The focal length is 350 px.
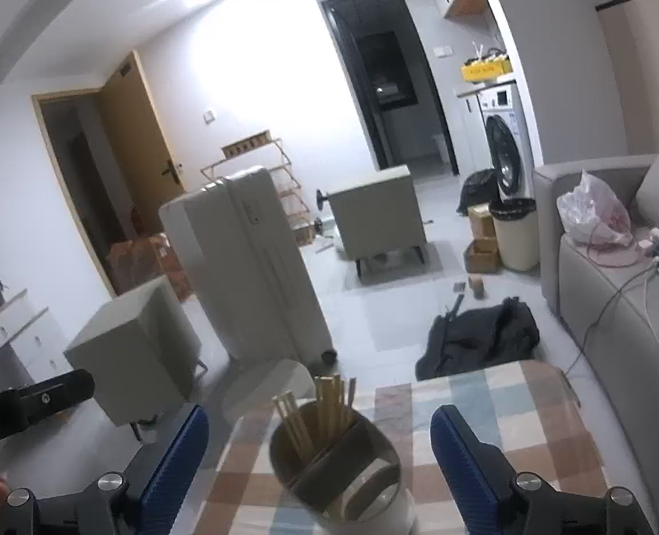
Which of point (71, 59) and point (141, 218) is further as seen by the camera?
point (141, 218)

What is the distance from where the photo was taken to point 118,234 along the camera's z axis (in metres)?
3.409

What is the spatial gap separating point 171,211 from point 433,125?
11.171ft

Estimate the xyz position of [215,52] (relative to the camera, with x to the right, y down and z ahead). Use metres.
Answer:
(-0.945, -1.882, 2.518)

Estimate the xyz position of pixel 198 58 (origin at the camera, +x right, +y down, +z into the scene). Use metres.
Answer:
(-1.103, -1.861, 2.545)

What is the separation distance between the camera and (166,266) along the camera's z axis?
2.433m

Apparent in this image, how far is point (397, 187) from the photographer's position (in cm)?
167.5

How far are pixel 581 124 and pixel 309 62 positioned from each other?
6.796 feet

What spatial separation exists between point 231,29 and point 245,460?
312.4cm

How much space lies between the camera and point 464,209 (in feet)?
7.473

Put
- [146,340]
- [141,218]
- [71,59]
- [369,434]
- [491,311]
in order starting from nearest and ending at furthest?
[369,434], [146,340], [491,311], [71,59], [141,218]

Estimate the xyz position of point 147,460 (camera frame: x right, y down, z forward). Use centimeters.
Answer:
(-5.6, 5.7, 8.6)

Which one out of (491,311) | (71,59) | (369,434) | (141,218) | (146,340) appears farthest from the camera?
(141,218)

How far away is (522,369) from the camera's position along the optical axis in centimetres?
51.1

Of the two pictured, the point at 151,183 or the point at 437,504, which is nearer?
the point at 437,504

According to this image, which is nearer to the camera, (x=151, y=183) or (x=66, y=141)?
(x=151, y=183)

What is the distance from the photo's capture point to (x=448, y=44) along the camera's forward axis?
2747 mm

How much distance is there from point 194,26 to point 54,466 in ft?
10.961

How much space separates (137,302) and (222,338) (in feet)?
1.231

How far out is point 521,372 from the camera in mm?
506

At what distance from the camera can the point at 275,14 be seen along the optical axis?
2.365m

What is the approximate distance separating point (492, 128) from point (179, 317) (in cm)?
193.1

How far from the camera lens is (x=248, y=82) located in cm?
261.3
